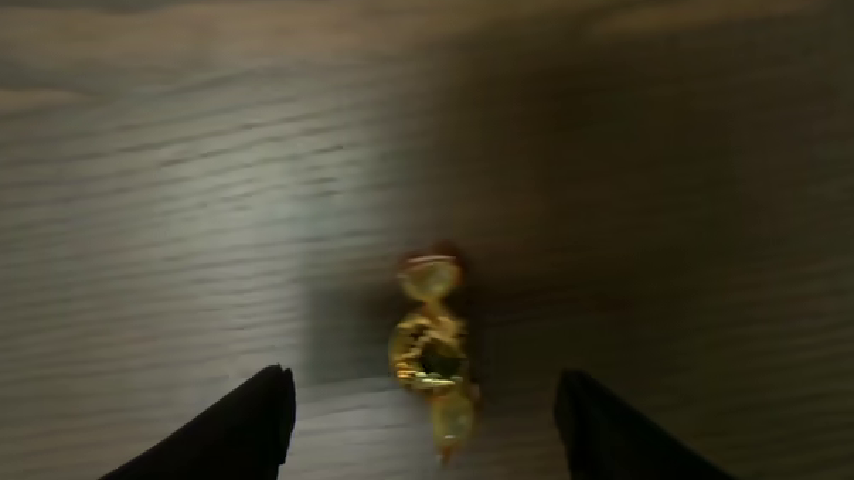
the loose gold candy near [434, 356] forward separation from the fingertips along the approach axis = 0.5 inches
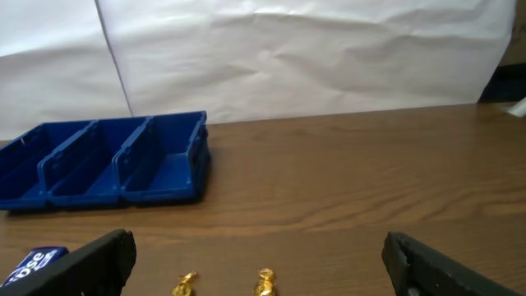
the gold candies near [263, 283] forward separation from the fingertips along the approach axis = 3.9 inches
